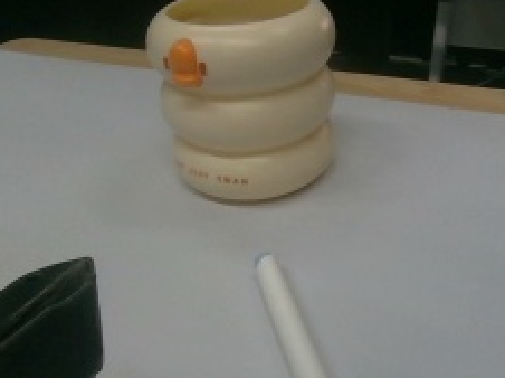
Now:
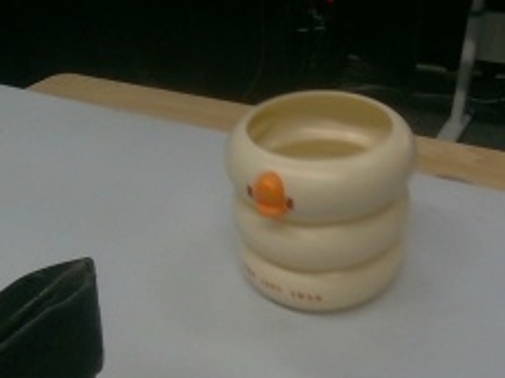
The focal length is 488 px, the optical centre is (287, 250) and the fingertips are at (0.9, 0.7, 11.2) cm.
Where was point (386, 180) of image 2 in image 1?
[301, 47]
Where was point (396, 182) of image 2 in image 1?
[313, 53]
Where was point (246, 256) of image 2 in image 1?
[177, 150]
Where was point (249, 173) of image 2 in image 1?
[164, 45]
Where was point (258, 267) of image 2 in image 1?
[186, 157]
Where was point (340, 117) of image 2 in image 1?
[265, 9]
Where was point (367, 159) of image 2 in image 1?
[281, 25]
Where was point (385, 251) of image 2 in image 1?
[310, 135]
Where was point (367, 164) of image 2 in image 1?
[281, 30]
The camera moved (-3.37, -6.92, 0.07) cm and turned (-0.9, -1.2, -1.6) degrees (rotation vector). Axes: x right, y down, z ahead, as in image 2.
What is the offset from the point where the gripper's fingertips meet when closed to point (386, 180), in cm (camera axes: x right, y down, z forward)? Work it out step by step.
Match in image 1: (301, 47)
Lens distortion: small
Corrected for the turn = (301, 47) rotated by (0.9, 1.2, 1.6) degrees = (317, 38)
Disparity in y = 38 − 180 = -142 px
Pixels from centre = 38 − 250 = -212 px
Depth = (focal length × move down − pixels from centre × move ahead) ÷ disparity = (488 × (-6.92) − (-212) × 0.07) ÷ (-142) = (-3376.96 − (-14.84)) ÷ (-142) = -3362.12 ÷ (-142) = 23.7 cm
Right of the camera = (x − centre x) × depth ÷ focal length = (386 − 287) × 23.7 ÷ 488 = 4.8 cm
Down from the camera = (y − centre y) × depth ÷ focal length = (180 − 250) × 23.7 ÷ 488 = -3.4 cm
Offset = (right, down, depth) − fingertips = (4.8, -3.4, 23.7) − (0.9, 0.7, 11.2) = (3.9, -4.1, 12.5) cm
Between the fingers? no
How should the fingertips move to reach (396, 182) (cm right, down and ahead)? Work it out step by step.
Match in image 1: (313, 53)
Lens distortion: small
Corrected for the turn = (313, 53) rotated by (0.9, 1.2, 1.6) degrees = (329, 45)
Disparity in y = 45 − 182 = -137 px
Pixels from centre = 45 − 250 = -205 px
Depth = (focal length × move down − pixels from centre × move ahead) ÷ disparity = (488 × (-6.92) − (-205) × 0.07) ÷ (-137) = (-3376.96 − (-14.35)) ÷ (-137) = -3362.61 ÷ (-137) = 24.5 cm
Right of the camera = (x − centre x) × depth ÷ focal length = (396 − 287) × 24.5 ÷ 488 = 5.5 cm
Down from the camera = (y − centre y) × depth ÷ focal length = (182 − 250) × 24.5 ÷ 488 = -3.4 cm
Offset = (right, down, depth) − fingertips = (5.5, -3.4, 24.5) − (0.9, 0.7, 11.2) = (4.6, -4.1, 13.3) cm
Between the fingers? no
